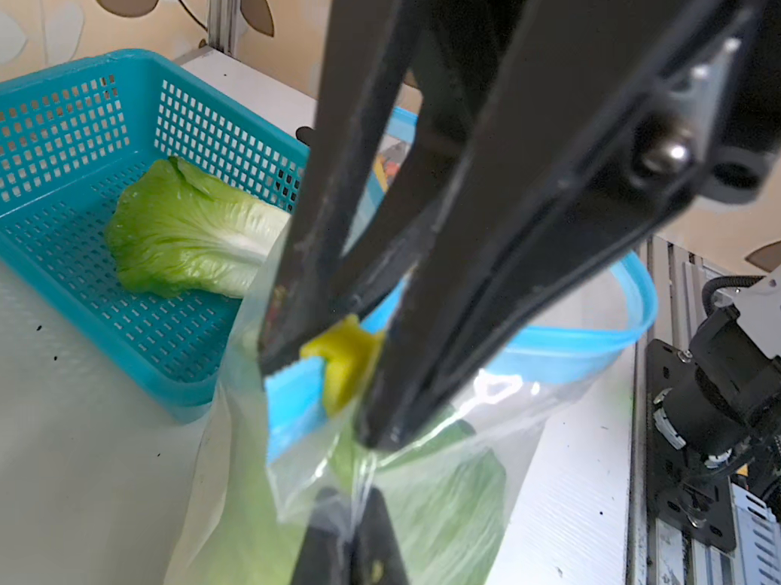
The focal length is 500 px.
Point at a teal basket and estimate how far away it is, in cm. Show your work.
Location: (28, 152)
Opposite edges: (30, 284), (208, 86)
Span in pixels = sqrt((208 - 30)**2 + (284 - 86)**2) = 266 px
Physical span ~ 25.4 cm
Depth = focal length * physical span / span in pixels = 500 * 25.4 / 266 = 47.7 cm
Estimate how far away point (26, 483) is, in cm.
33.9
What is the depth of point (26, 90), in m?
0.467
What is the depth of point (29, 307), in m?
0.431
